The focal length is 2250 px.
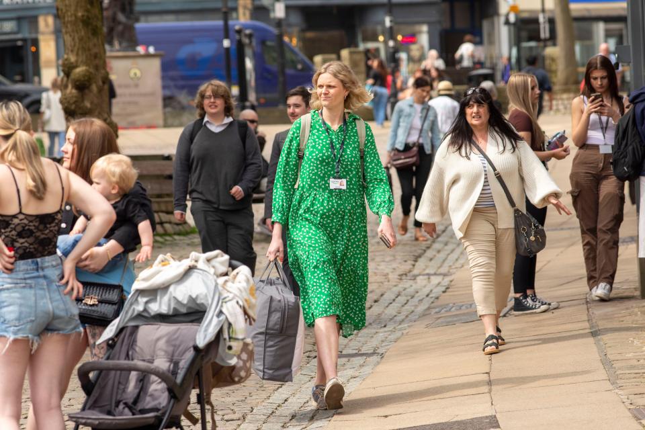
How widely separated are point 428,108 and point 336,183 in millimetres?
14068

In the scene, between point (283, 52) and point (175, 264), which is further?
point (283, 52)

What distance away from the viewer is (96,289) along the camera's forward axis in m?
10.6

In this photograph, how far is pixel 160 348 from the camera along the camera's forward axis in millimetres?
9617

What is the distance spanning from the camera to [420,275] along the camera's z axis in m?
23.1

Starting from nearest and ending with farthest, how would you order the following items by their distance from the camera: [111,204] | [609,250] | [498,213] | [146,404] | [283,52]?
[146,404], [111,204], [498,213], [609,250], [283,52]

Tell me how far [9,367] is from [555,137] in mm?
8072

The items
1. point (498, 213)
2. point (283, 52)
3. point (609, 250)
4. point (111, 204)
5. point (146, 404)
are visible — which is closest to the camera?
point (146, 404)

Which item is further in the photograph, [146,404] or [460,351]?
[460,351]

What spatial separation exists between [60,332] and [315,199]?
3.23m

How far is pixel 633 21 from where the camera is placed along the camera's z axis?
1752 centimetres

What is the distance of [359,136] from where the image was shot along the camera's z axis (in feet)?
42.4

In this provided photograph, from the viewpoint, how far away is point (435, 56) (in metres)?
62.4

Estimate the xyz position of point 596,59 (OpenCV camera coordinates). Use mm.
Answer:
(2083, -1184, 17109)

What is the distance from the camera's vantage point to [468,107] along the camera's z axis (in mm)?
14578

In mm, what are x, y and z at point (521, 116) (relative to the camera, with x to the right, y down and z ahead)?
(1491, -739, 16891)

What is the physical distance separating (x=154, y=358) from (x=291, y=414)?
130 inches

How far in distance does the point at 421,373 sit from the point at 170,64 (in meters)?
53.3

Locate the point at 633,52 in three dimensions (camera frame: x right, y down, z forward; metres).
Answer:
(2.42, -1.27, 17.52)

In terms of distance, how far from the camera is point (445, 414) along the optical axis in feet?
37.5

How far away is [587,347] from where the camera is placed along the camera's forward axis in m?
13.8

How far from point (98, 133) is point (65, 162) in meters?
0.42

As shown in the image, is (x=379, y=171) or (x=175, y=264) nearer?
(x=175, y=264)
